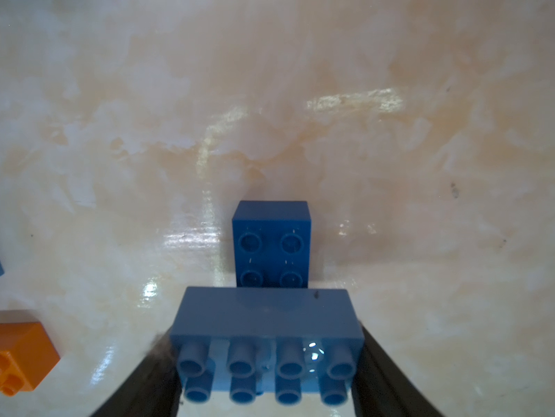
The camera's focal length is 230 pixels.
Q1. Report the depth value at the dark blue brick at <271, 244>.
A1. 95 mm.

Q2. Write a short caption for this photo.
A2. Gripper holding a blue toy brick

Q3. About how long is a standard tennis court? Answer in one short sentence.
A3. A standard tennis court is about 23.8 metres (78 feet) long.

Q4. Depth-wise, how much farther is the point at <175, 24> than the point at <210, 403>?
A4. 24 mm.

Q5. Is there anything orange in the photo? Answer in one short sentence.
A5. Yes, there is an orange toy brick at the left edge.

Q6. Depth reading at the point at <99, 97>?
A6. 95 mm.

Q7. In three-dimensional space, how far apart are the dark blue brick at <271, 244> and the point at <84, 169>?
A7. 97 mm.

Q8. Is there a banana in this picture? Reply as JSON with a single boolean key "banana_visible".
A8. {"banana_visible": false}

